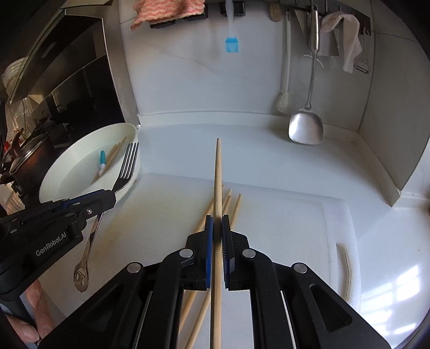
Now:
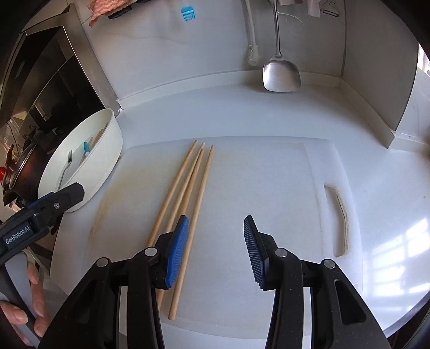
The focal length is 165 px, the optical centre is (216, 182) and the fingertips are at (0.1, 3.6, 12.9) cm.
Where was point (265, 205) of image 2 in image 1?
[284, 258]
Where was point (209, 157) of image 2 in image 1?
[236, 206]
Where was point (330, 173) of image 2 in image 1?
[342, 232]
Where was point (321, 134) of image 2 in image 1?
[337, 193]
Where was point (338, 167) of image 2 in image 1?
[349, 226]
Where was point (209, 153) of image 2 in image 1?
[237, 202]
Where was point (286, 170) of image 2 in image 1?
[305, 227]
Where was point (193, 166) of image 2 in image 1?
[220, 211]
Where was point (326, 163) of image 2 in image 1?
[339, 222]
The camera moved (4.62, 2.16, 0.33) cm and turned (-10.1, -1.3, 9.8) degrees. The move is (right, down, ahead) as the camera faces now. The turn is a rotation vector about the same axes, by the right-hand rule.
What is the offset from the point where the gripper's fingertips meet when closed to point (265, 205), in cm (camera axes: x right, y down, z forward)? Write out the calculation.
Same point in image 1: (284, 258)
Lens distortion: too large to triangulate
Estimated depth: about 18.6 cm
Right of the camera: about 5.8 cm
Down from the camera: about 2.7 cm
Offset = (right, down, depth) - fingertips = (5.8, 2.7, 18.6) - (0.1, 3.6, 12.9) = (5.7, -0.9, 5.7) cm
Would closing now pinch that exact spot? no
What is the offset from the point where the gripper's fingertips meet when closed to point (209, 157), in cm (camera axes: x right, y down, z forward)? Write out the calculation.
Same point in image 1: (236, 206)
Lens distortion: small
Without the rotation = (236, 206) rotated by (10.1, 1.3, -9.8) degrees = (241, 173)
Shift in x = 241 - 209 = 32 px
Pixels from centre = 241 - 216 = 25 px
Depth = (focal length * move right - pixels from centre * move ahead) / shift = (165 * 4.62 - 25 * 0.33) / 32 = (762.3 - 8.25) / 32 = 754.05 / 32 = 23.6 cm
Right of the camera = (x - centre x) * depth / focal length = (209 - 216) * 23.6 / 165 = -1.0 cm
Down from the camera = (y - centre y) * depth / focal length = (157 - 182) * 23.6 / 165 = -3.6 cm
Offset = (right, down, depth) - fingertips = (-1.0, -3.6, 23.6) - (0.1, 3.6, 12.9) = (-1.1, -7.2, 10.7) cm
Would closing now pinch that exact spot? no
